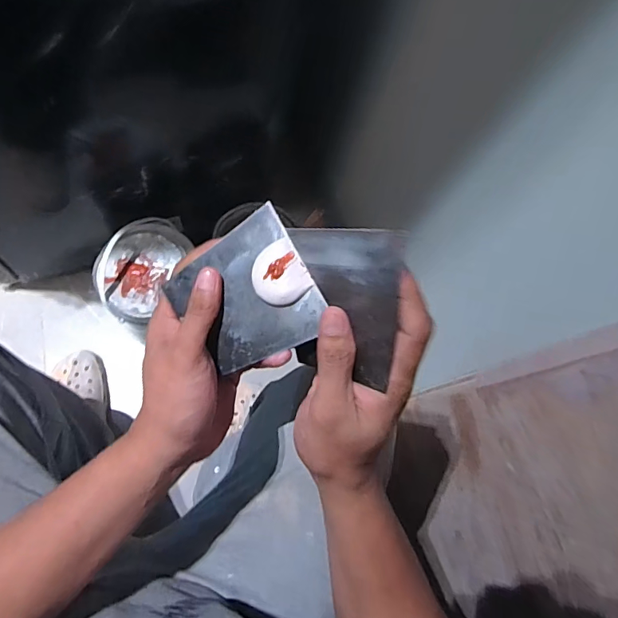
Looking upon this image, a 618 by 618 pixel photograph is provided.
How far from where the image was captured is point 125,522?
0.982 ft

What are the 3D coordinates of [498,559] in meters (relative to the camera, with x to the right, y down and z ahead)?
(0.211, 0.286, 0.568)

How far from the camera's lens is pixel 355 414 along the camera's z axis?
28.7 cm

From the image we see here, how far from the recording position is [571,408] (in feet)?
1.393

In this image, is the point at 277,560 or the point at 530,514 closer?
the point at 277,560

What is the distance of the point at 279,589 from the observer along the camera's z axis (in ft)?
1.434

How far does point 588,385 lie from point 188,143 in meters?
0.713

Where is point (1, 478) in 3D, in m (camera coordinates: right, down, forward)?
(-0.289, 0.158, 0.388)

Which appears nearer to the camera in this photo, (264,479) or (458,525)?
(264,479)

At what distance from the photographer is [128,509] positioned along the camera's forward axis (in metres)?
0.296

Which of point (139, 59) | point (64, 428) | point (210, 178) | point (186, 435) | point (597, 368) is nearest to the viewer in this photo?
point (186, 435)

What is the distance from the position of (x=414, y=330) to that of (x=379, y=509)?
0.481 feet

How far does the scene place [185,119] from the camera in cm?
79.0

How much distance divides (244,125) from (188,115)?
0.104m

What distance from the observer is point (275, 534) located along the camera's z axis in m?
0.442

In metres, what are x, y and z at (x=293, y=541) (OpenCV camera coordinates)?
(-0.019, 0.218, 0.437)

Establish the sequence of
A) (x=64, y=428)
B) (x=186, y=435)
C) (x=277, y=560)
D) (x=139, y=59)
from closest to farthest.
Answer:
1. (x=186, y=435)
2. (x=277, y=560)
3. (x=64, y=428)
4. (x=139, y=59)

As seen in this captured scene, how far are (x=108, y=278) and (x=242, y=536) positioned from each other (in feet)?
1.462

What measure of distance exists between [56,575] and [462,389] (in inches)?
17.96

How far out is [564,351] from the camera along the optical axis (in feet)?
1.391

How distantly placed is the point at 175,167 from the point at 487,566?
0.774 meters

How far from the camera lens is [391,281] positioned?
0.856 feet

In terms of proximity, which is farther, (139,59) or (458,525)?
(139,59)
